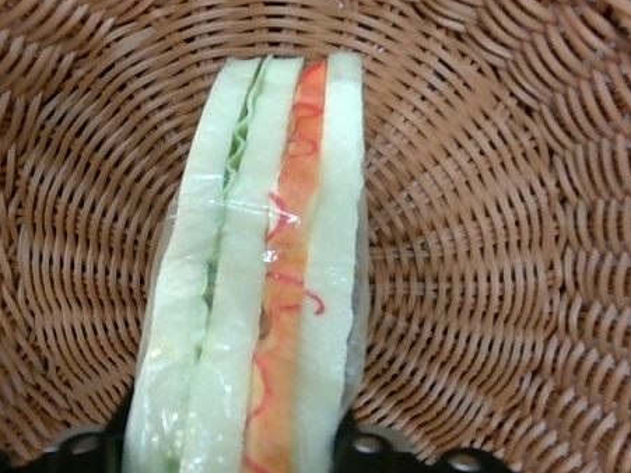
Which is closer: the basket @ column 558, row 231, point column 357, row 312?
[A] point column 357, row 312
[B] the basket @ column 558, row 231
A
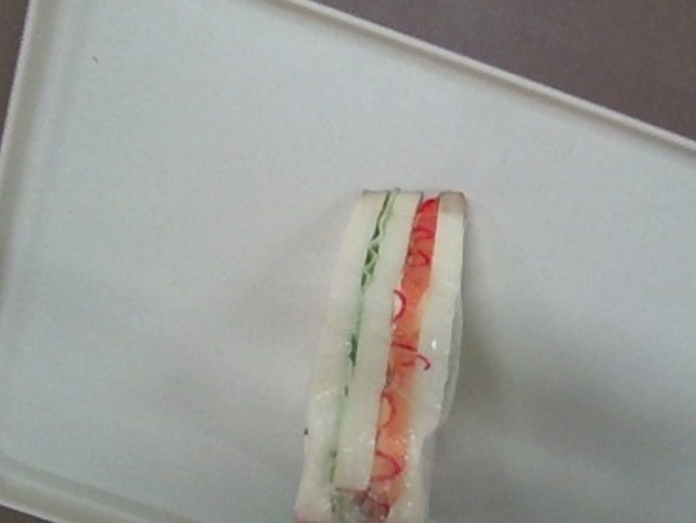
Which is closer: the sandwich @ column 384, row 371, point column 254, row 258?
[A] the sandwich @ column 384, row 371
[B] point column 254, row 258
A
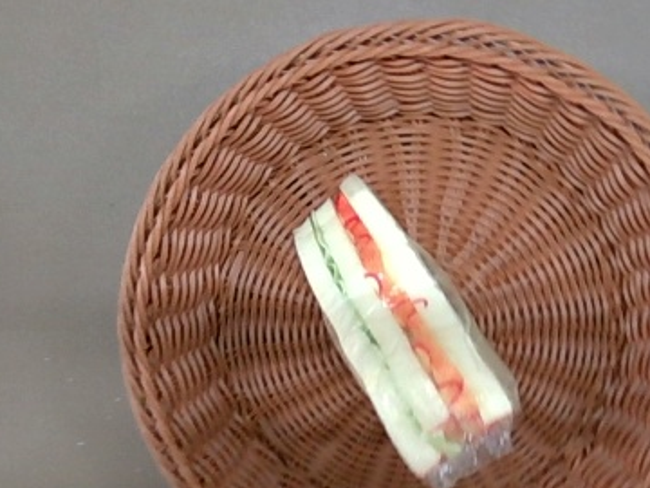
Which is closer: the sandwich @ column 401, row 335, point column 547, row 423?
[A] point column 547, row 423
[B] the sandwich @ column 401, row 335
B
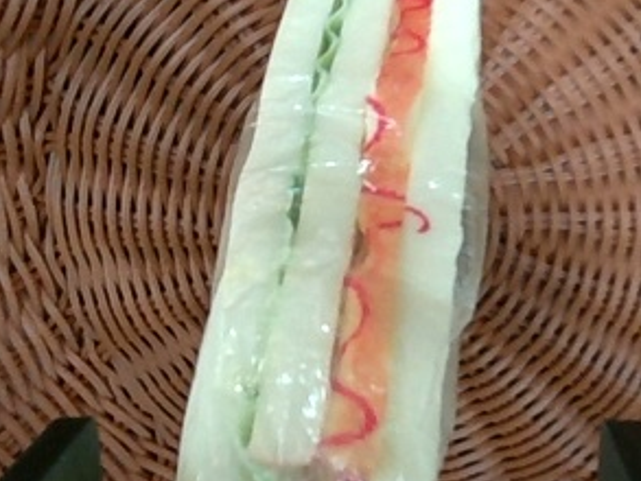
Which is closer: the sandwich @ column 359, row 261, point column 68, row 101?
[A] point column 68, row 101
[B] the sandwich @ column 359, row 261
B
